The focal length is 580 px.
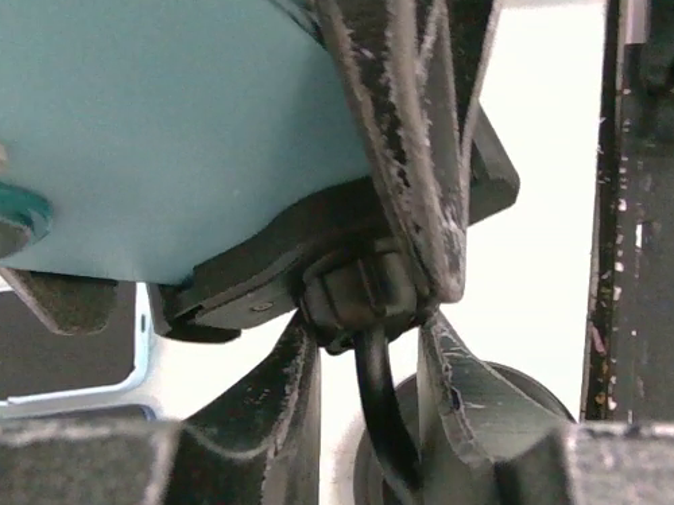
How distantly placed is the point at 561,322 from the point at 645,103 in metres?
0.129

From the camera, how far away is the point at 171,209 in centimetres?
10.4

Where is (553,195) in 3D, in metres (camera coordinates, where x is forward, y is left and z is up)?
(0.303, -0.117, 0.031)

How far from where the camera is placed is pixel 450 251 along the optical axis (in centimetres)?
8.9

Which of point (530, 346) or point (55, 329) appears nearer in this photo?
point (55, 329)

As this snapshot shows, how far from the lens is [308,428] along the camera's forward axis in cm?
7.4

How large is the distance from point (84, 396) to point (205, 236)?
0.282 meters

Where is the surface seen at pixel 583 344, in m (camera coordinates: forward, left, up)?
(0.276, -0.122, -0.045)

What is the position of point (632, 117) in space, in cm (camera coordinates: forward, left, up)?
(29.7, -16.0, 7.3)

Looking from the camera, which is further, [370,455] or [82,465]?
[370,455]

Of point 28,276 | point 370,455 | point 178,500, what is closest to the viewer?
point 178,500

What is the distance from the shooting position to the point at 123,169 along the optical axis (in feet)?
0.288

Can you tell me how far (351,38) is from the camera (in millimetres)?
70

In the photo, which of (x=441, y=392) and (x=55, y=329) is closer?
(x=441, y=392)

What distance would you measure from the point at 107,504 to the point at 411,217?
2.33 inches

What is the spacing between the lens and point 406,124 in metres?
0.076

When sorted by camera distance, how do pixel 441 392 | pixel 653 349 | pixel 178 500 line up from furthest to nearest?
1. pixel 653 349
2. pixel 441 392
3. pixel 178 500

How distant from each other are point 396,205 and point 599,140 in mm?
265

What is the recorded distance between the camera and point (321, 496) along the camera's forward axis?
65mm

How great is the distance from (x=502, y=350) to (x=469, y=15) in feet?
0.716

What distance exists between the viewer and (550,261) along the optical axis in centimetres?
29.3

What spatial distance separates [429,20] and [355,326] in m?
0.061

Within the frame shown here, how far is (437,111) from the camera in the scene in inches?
3.33
